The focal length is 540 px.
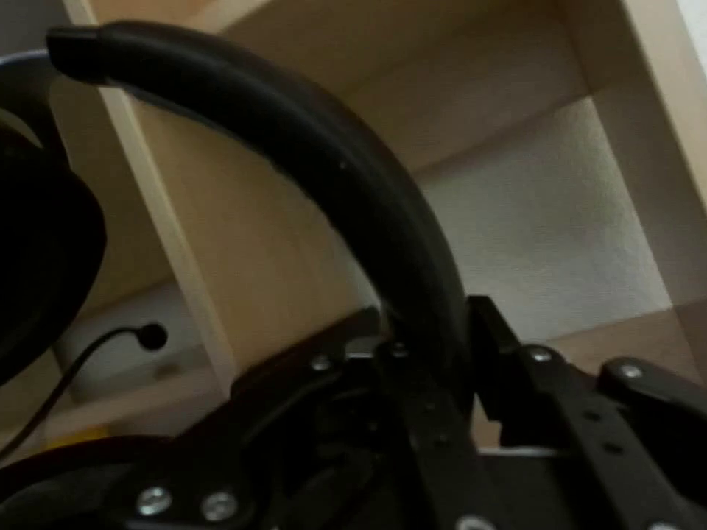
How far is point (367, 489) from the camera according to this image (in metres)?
0.09

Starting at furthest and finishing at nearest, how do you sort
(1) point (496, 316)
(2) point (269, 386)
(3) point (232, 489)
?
(1) point (496, 316) > (2) point (269, 386) > (3) point (232, 489)

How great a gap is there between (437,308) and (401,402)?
0.03m

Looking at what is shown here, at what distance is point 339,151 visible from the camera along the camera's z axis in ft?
0.39

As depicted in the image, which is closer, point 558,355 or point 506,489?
point 506,489

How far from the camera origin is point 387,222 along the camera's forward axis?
0.12m

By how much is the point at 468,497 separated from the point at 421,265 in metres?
0.06

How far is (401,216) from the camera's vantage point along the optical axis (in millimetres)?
122

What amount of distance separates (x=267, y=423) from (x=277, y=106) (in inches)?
2.61

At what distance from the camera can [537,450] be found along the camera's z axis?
99 millimetres

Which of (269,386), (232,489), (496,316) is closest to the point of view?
(232,489)

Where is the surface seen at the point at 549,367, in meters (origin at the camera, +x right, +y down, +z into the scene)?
(0.044, 0.023, 0.122)

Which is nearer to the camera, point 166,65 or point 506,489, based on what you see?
point 506,489

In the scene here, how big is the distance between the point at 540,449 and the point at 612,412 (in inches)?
0.58

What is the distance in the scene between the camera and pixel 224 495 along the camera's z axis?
0.08 m

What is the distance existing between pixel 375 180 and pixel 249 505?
0.07 meters

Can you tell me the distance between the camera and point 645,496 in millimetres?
75

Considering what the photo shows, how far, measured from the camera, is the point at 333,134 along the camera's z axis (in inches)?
4.67

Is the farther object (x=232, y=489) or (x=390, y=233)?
(x=390, y=233)

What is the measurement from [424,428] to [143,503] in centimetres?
4.5

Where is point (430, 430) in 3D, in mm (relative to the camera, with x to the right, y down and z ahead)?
(13, 28, 91)

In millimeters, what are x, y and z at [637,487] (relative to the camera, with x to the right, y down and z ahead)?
(40, 32, 77)

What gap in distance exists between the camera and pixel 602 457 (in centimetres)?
8.5
